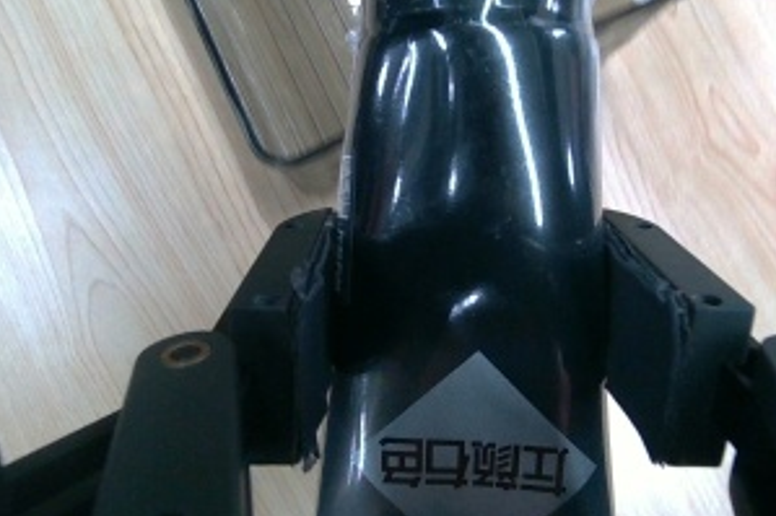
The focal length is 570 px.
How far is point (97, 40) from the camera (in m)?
0.249
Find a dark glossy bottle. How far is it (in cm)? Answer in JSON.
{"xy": [463, 449], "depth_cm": 8.0}
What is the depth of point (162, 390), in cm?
6.0
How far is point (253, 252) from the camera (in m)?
0.243
